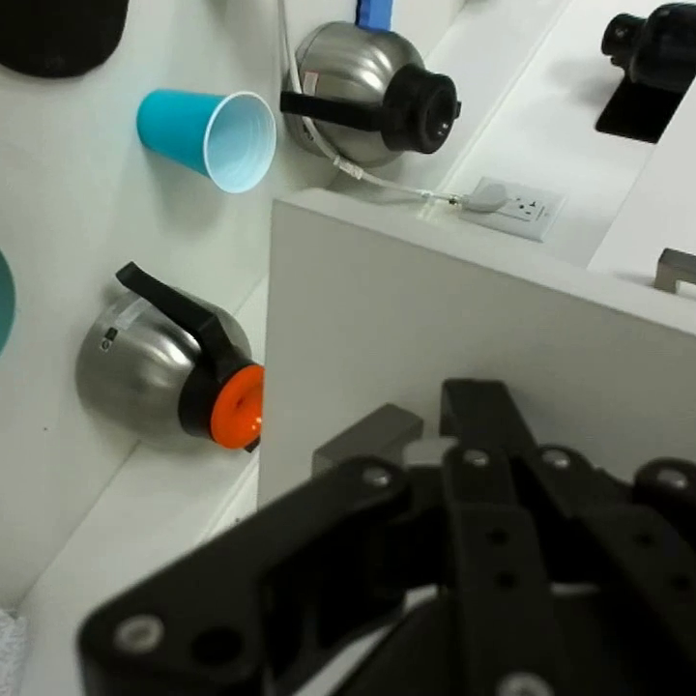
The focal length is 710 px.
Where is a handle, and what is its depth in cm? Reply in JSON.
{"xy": [186, 312], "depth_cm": 65.2}
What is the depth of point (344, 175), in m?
0.985
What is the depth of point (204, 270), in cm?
84.7
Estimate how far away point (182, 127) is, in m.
0.648
